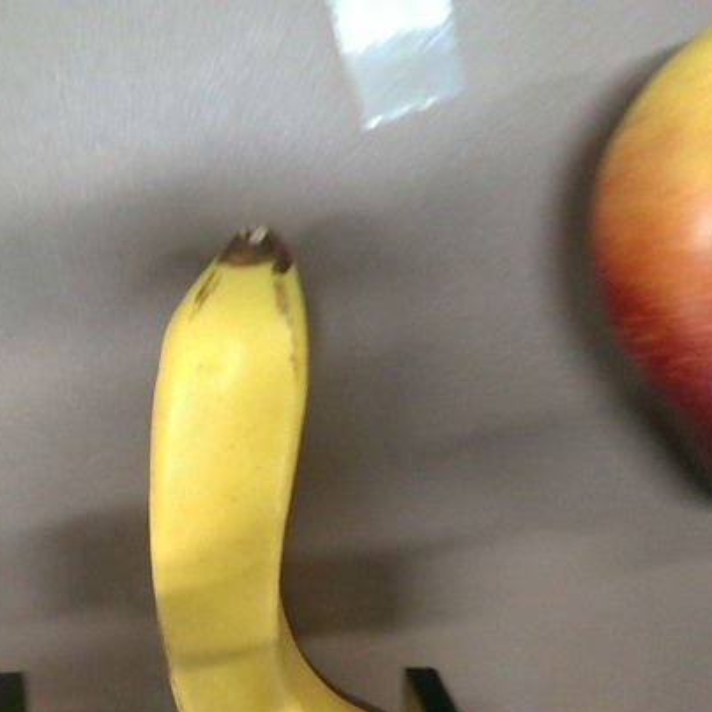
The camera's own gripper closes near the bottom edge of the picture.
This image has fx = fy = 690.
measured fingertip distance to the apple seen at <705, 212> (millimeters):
143
